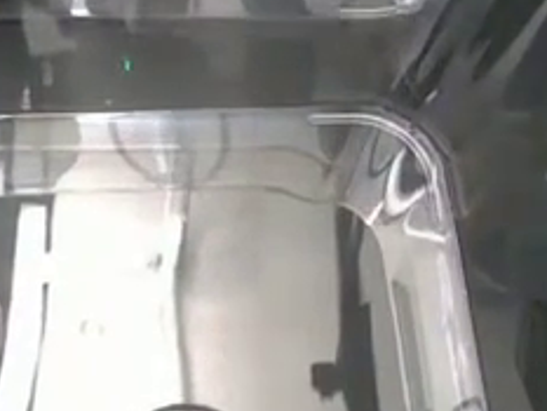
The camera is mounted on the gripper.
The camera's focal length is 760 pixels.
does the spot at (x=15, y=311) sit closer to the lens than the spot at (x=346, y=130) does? yes
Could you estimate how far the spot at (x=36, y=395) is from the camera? 8.6 in
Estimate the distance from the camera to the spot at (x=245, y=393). 8.9 in
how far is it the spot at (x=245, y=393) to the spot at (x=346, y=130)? 3.8 in
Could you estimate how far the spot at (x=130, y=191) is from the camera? 9.7 in
